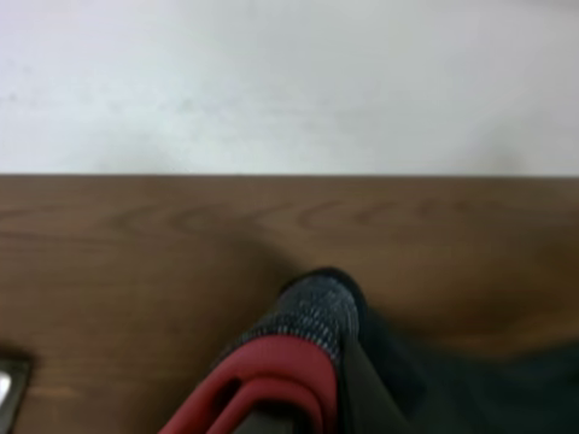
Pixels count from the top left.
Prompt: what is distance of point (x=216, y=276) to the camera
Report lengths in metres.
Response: 0.576 m.

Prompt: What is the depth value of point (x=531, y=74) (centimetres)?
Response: 61.0 cm.

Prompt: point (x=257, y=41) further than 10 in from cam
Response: Yep.

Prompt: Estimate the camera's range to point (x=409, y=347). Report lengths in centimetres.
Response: 54.0 cm.

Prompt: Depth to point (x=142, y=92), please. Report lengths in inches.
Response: 21.8 in.

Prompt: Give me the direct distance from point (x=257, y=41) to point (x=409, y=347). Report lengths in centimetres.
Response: 46.6 cm.

